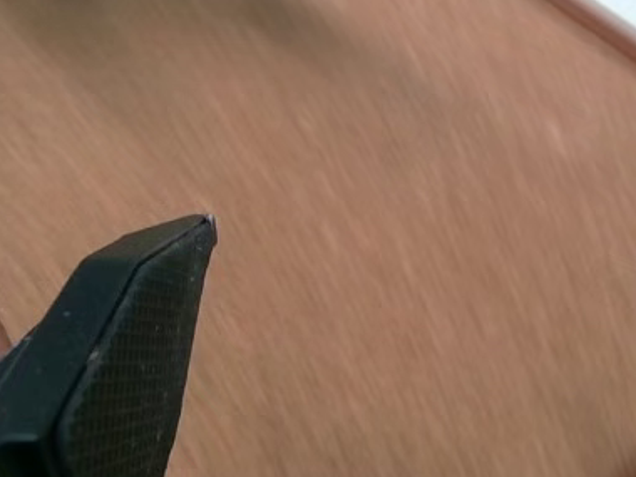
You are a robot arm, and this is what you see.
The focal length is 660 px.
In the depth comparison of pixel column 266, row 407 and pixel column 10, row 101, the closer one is pixel column 266, row 407.
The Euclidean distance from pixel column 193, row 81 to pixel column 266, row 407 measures thirteen centimetres.
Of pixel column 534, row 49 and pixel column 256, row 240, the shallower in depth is pixel column 256, row 240.
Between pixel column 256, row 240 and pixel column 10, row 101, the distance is eleven centimetres.
